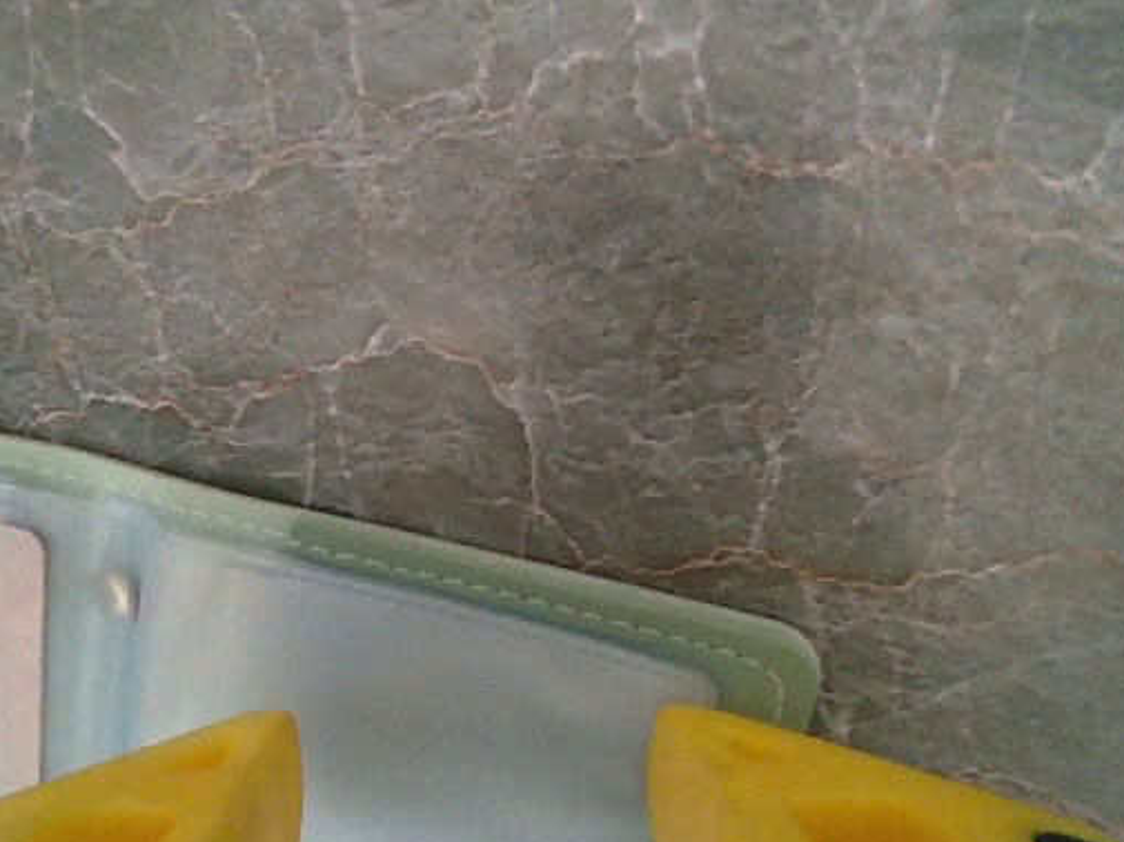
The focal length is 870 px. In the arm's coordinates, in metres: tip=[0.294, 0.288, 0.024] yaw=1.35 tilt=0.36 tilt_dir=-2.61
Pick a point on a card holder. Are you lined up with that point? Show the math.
Card holder: at (472, 693)
Where the gripper would land: (488, 712)
Offset right in the image ≈ -0.003 m
Offset up in the image ≈ 0.002 m
Image right, in the arm's axes = (cos(yaw), sin(yaw)) = (cos(1.35), sin(1.35)) = (0.219, 0.976)
Image up, in the arm's axes = (-sin(yaw), cos(yaw)) = (-0.976, 0.219)
Move = offset right × image right + offset up × image up = -0.003 × (0.219, 0.976) + 0.002 × (-0.976, 0.219) = (-0.003, -0.002) m
Target = tip + move = (0.294, 0.288) + (-0.003, -0.002) = (0.291, 0.286) m
Distance to move = √((-0.003)² + (-0.002)²) = 0.004 m
Lined up (within 0.02 m)? 0.004 < 0.02, so yes
